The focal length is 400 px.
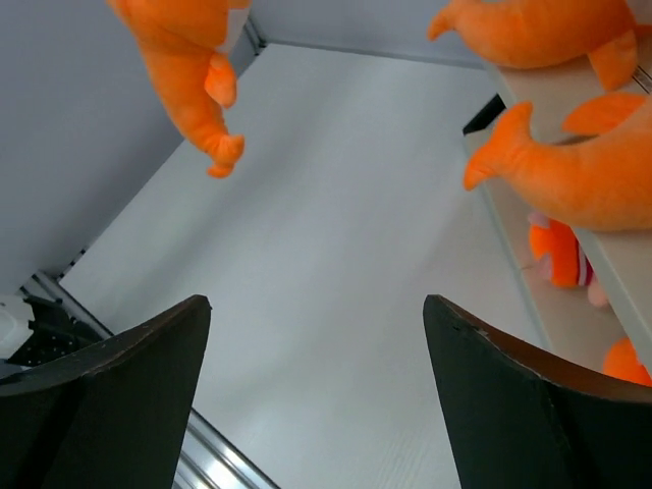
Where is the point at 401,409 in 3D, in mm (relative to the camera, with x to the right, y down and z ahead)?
(87, 183, 453)

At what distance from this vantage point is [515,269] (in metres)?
0.475

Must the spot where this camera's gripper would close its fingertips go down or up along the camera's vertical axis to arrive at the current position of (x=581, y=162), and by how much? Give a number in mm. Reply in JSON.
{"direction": "up", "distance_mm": 70}

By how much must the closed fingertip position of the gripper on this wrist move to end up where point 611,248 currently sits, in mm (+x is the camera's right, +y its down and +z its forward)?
(179, -20, 92)

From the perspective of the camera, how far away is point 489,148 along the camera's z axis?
0.843 ft

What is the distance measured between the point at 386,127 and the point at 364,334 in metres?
0.365

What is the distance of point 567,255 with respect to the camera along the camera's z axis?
0.393 m

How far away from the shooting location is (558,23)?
292mm

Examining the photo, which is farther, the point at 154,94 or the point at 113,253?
the point at 154,94

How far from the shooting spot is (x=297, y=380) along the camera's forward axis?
0.509 metres

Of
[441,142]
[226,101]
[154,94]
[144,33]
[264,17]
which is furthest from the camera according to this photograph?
[264,17]

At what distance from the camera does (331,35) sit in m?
0.854

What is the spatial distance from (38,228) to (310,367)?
2.033 feet

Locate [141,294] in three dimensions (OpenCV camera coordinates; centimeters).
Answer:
(-31.2, 7.9, 67.0)

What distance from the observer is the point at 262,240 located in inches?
25.33

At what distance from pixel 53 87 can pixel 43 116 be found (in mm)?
55

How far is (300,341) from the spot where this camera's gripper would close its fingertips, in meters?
0.401

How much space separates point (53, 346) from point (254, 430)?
0.289m

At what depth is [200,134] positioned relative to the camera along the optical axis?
344 millimetres

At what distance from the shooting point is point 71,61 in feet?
2.320

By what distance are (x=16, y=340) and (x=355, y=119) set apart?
60.2 cm

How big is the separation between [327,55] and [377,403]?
2.321ft

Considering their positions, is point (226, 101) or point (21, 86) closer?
point (226, 101)

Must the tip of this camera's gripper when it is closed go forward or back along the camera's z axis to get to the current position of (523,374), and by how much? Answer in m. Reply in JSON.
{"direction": "back", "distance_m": 0.071}

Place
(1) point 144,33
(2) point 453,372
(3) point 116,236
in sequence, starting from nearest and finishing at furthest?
(2) point 453,372
(1) point 144,33
(3) point 116,236

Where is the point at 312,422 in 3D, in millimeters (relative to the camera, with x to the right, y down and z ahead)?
(-16, 209, 477)

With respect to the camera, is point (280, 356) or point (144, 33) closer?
point (144, 33)
